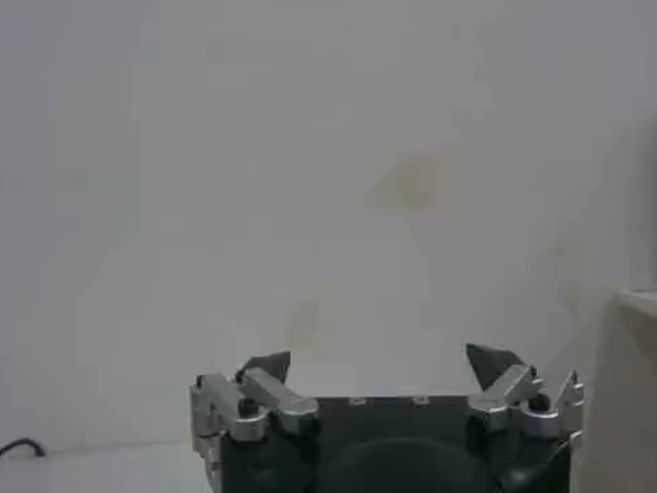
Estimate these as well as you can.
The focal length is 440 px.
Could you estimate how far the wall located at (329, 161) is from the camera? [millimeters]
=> 567
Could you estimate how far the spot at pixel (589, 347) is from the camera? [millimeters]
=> 591
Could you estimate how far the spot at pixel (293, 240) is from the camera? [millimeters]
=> 575
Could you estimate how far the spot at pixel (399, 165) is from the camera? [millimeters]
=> 568
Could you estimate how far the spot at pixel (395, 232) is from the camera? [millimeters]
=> 575
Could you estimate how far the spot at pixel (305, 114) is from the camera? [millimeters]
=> 562
